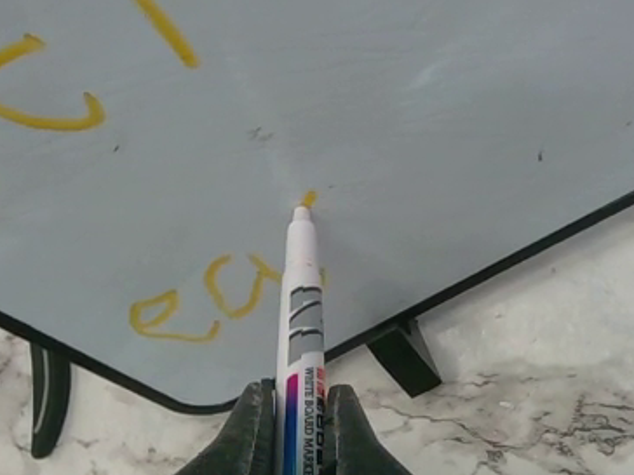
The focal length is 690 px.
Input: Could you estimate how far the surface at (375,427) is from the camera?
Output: 25.2 cm
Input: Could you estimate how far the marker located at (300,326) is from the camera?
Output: 14.9 cm
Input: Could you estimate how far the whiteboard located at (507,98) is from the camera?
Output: 17.8 cm
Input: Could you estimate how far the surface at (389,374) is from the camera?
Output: 25.5 cm
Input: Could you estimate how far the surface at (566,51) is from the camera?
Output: 17.2 cm
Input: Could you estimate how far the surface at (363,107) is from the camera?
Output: 17.4 cm
